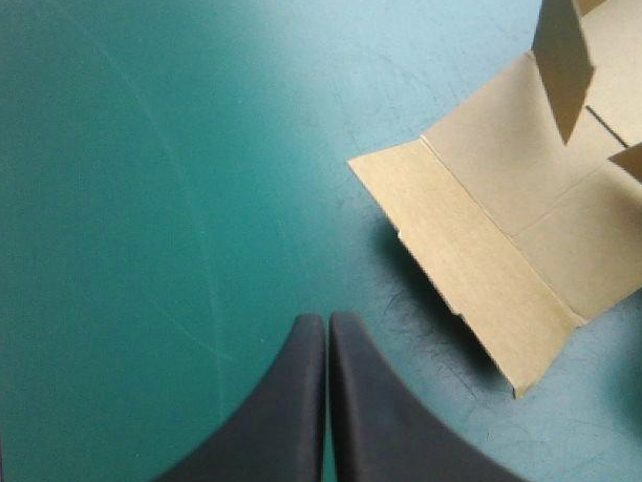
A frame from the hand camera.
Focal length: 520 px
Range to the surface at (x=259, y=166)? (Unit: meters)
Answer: 0.462 meters
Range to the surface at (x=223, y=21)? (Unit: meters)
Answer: 0.515 meters
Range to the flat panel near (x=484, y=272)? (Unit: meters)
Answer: 0.342 meters
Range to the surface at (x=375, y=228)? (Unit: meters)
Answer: 0.427 meters
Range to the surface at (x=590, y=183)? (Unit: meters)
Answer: 0.357 meters
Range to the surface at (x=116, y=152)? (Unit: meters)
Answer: 0.495 meters
